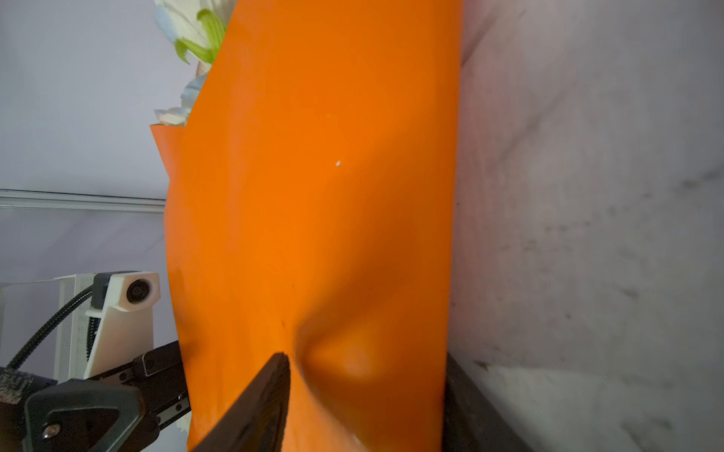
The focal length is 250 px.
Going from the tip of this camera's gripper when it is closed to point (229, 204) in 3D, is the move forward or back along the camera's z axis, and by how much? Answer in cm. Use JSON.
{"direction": "forward", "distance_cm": 3.2}

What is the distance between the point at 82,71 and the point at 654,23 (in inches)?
16.16

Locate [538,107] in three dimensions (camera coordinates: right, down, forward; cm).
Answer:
(5.1, -2.9, 7.1)

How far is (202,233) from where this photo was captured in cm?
15.4

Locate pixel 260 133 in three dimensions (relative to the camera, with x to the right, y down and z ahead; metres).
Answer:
(-0.039, -0.032, 0.103)

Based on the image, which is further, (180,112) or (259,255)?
(180,112)

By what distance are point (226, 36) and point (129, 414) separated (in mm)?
208

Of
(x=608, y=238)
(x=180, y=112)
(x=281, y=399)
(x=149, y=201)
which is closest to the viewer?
(x=608, y=238)

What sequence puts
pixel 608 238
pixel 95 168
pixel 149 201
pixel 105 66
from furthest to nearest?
pixel 149 201, pixel 95 168, pixel 105 66, pixel 608 238

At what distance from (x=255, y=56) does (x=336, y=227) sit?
7.5 cm

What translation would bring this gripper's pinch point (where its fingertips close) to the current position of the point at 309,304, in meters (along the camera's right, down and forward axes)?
(-0.017, -0.020, 0.001)

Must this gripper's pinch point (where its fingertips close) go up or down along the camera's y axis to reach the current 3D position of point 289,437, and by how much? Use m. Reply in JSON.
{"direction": "down", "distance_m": 0.037}

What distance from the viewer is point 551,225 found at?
0.07 m

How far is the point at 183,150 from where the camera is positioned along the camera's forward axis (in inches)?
6.41

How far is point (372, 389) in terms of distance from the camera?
0.08 meters

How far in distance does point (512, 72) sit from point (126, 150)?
552 millimetres

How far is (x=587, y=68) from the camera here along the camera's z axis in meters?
0.06

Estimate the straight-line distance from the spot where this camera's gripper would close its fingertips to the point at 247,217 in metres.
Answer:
0.07

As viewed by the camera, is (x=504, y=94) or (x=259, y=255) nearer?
(x=504, y=94)

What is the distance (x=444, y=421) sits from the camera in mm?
77

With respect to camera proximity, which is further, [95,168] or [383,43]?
[95,168]

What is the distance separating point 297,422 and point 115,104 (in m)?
0.40

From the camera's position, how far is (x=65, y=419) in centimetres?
16.2

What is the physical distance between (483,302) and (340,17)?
9.2 cm

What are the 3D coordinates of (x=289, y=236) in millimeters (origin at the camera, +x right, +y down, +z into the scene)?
(-26, 6, 96)

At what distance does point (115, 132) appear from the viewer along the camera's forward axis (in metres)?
0.36

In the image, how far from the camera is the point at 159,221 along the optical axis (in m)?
0.69
